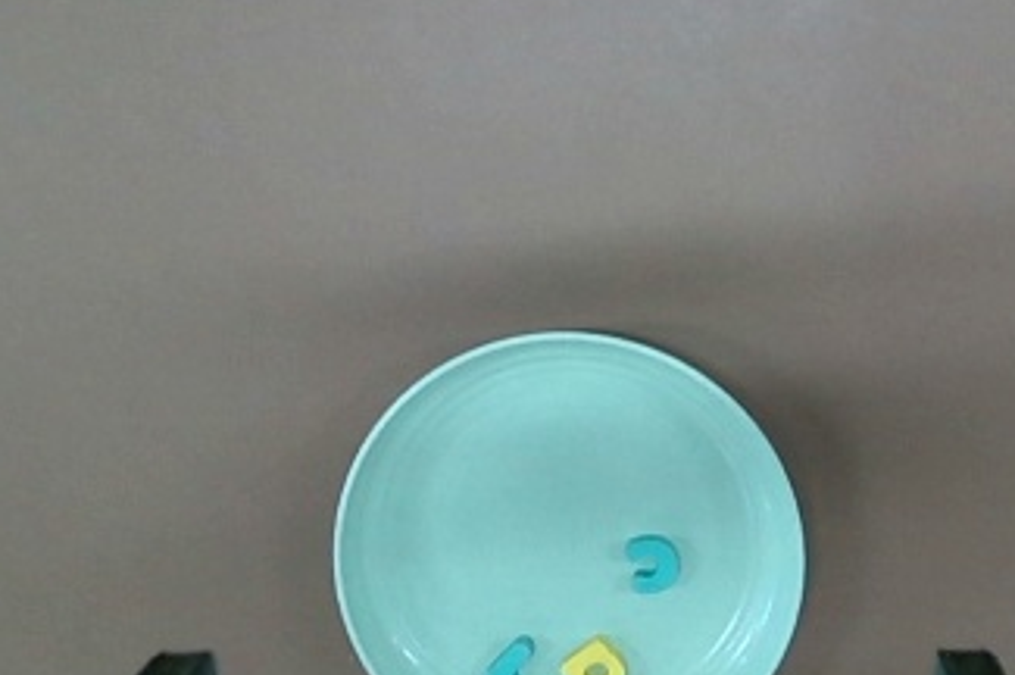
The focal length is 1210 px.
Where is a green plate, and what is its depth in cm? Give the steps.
Pixel: (504, 485)
Edge pixels: (335, 557), (804, 557)
Size in pixels = 804 − 335 = 469 px
True size ≈ 19.8 cm
Depth = focal length × true size ÷ size in pixels = 1210 × 19.8 ÷ 469 = 51.1 cm
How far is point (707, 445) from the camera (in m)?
0.520
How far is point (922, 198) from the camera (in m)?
0.516
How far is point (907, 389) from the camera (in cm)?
52.4
